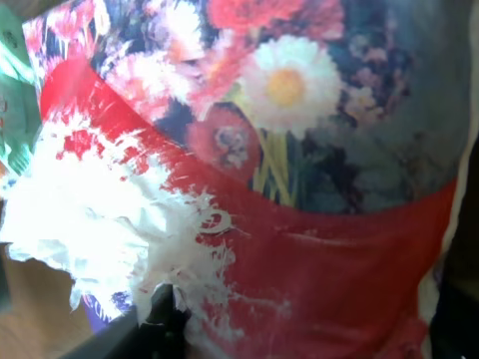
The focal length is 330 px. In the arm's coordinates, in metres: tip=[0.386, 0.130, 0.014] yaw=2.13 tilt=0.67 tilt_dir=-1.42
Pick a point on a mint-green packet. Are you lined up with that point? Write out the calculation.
Mint-green packet: at (7, 120)
Spot straight below the gripper: (331, 266)
Offset right in the image ≈ -0.179 m
Offset up in the image ≈ 0.051 m
Image right, in the arm's axes = (cos(yaw), sin(yaw)) = (cos(2.13), sin(2.13)) = (-0.531, 0.848)
Image up, in the arm's axes = (-sin(yaw), cos(yaw)) = (-0.848, -0.531)
Move = offset right × image right + offset up × image up = -0.179 × (-0.531, 0.848) + 0.051 × (-0.848, -0.531) = (0.052, -0.179) m
Goal = tip + move = (0.386, 0.130) + (0.052, -0.179) = (0.438, -0.049) m
Length of the move = √(0.052² + (-0.179)²) = 0.186 m
Lined up (within 0.02 m)? 0.186 ≥ 0.02, so no
